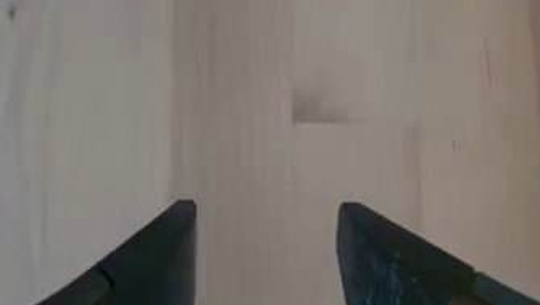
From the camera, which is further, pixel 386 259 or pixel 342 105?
pixel 342 105

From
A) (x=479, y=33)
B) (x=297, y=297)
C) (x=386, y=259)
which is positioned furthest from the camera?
(x=479, y=33)

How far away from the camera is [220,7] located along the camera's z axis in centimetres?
20.5

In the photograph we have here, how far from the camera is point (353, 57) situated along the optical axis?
0.21m

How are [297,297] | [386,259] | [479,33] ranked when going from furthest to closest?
[479,33]
[297,297]
[386,259]

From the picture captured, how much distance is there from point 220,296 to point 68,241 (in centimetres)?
5.8

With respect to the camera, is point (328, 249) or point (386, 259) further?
point (328, 249)

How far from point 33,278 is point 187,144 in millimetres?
73

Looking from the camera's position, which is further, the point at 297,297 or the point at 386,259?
the point at 297,297

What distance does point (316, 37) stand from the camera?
0.21 metres

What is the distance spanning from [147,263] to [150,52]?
5.43 inches

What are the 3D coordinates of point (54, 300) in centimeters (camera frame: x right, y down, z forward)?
(-2.8, 1.9, 6.5)

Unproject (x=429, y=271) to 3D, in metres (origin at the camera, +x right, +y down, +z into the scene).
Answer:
(0.022, 0.017, 0.077)

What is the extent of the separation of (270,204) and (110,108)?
7.0 centimetres

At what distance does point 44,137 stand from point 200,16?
7.6 cm

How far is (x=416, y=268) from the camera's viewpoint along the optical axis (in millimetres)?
78

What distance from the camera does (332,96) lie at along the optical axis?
20.3 centimetres

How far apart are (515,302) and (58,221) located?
0.517 ft

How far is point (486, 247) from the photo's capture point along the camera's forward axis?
197 mm

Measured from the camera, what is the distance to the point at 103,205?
0.19 metres

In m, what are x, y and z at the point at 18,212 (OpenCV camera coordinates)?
(-0.092, 0.022, 0.183)

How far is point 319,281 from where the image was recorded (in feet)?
0.62

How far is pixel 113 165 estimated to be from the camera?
19.0 cm
